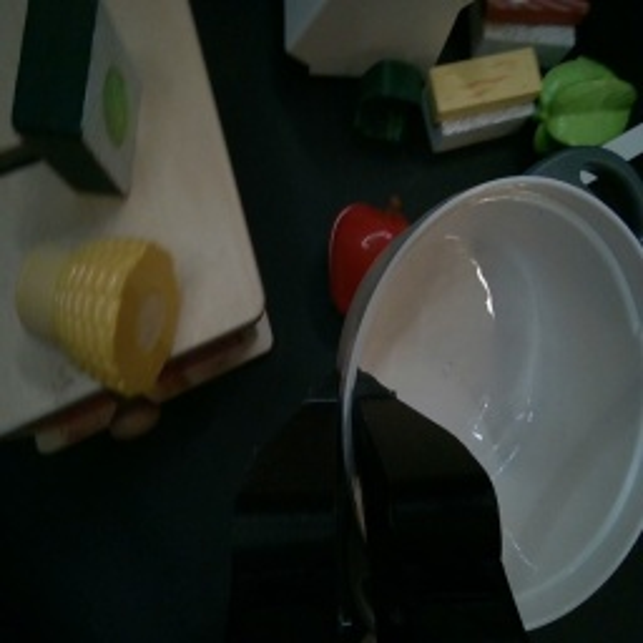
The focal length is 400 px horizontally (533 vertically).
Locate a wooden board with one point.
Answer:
(177, 202)

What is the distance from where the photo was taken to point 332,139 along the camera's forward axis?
9.39 inches

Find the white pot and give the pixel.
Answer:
(501, 352)

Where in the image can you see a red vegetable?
(370, 244)

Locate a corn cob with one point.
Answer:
(101,307)

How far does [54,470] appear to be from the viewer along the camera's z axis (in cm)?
20.9
